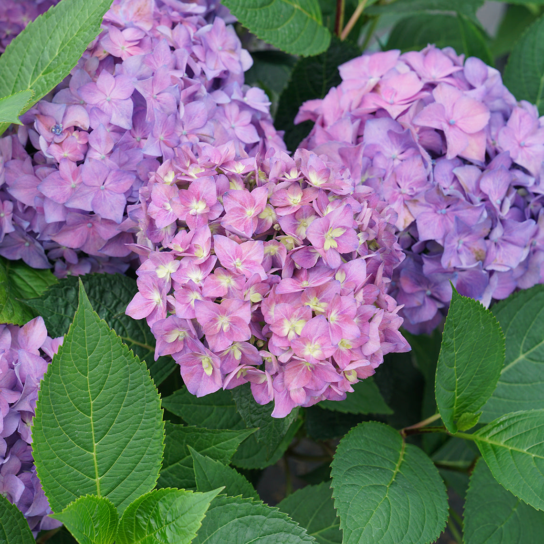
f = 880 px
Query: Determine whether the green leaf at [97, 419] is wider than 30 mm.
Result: yes
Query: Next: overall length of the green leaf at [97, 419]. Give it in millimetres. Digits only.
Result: 108
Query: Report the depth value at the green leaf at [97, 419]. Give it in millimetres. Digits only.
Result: 448
